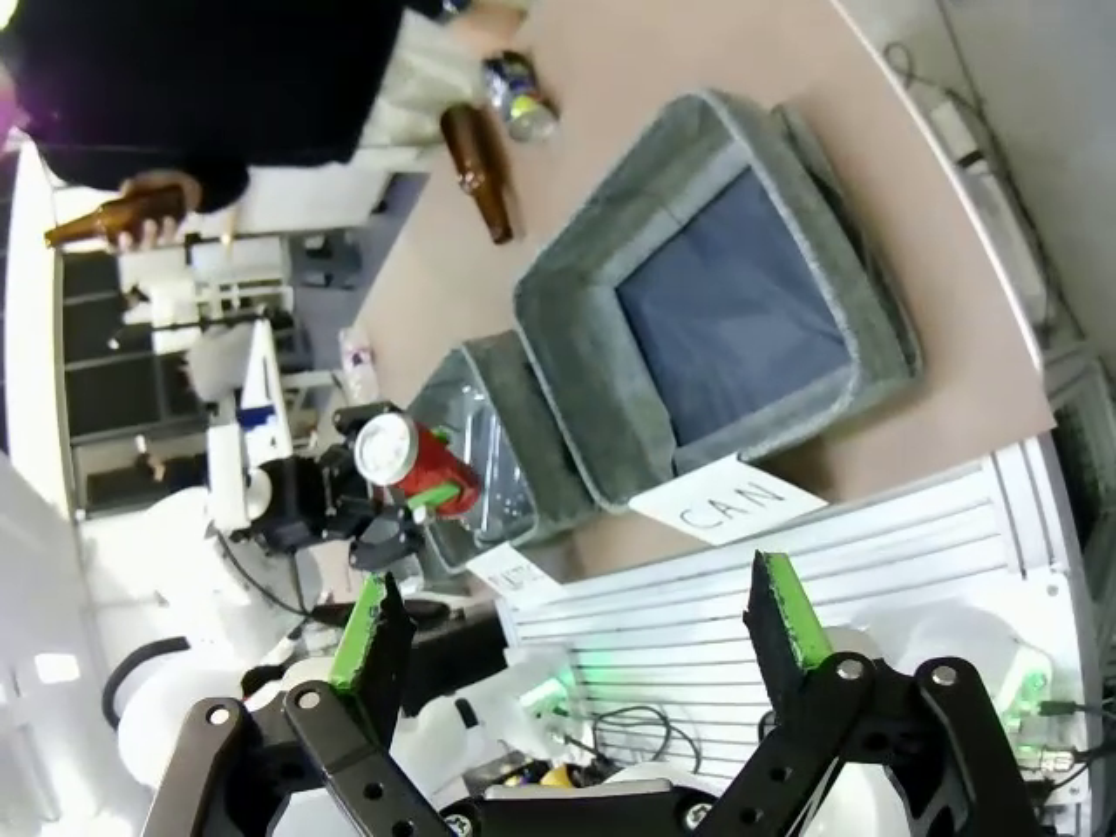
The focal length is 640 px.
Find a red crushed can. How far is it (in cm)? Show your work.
Position in the image: (396, 452)
Opposite edges: (402, 490), (437, 436)
Size in pixels = √((437 - 402)² + (490 - 436)²) = 64 px
Actual size ≈ 4.7 cm
Depth = focal length · actual size / size in pixels = 640 · 4.7 / 64 = 47.0 cm
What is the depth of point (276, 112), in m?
0.754
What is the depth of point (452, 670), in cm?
194.6
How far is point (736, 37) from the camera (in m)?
0.418
